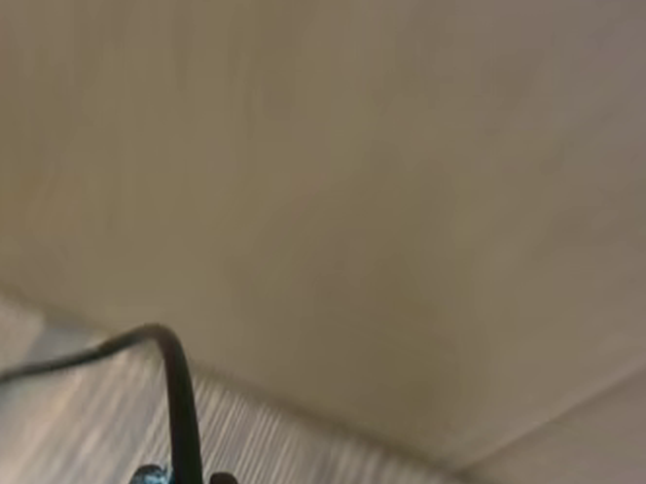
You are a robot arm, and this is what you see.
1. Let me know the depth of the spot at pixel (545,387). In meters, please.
Roughly 0.221 meters.
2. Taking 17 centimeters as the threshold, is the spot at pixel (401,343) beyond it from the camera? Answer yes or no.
yes
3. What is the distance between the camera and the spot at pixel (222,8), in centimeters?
It's about 14.3 centimeters away.
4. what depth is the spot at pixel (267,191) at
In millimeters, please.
About 186 millimeters from the camera.
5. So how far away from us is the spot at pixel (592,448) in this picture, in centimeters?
Depth: 24.6 centimeters.
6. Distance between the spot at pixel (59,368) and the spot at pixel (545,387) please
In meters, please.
Close to 0.222 meters.
